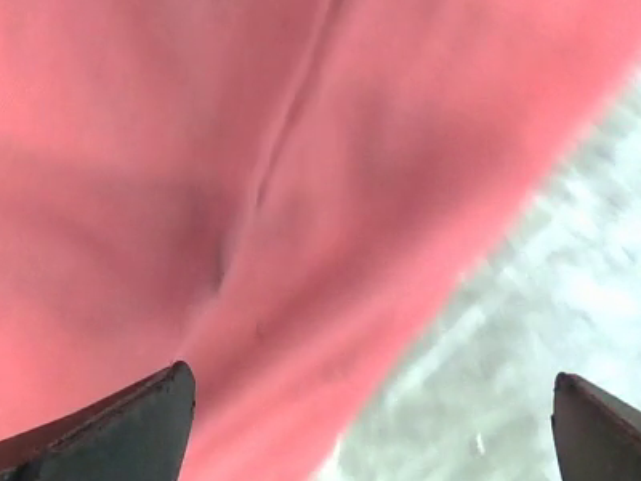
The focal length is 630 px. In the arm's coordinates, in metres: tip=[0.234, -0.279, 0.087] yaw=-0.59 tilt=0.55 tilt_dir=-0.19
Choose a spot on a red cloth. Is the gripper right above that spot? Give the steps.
Red cloth: pixel (228, 145)
Spot straight below the gripper: (258, 227)
Offset right in the image ~ -0.006 m
Offset up in the image ~ 0.030 m
Image right, in the arm's axes = (cos(yaw), sin(yaw)) = (cos(-0.59), sin(-0.59)) = (0.831, -0.556)
Image up, in the arm's axes = (-sin(yaw), cos(yaw)) = (0.556, 0.831)
Move = offset right * image right + offset up * image up = -0.006 * (0.831, -0.556) + 0.030 * (0.556, 0.831) = (0.012, 0.028) m
Goal = tip + move = (0.234, -0.279) + (0.012, 0.028) = (0.246, -0.251) m
Distance to move = sqrt(0.012**2 + 0.028**2) = 0.030 m
Lined up (within 0.02 m)? 0.030 >= 0.02, so no
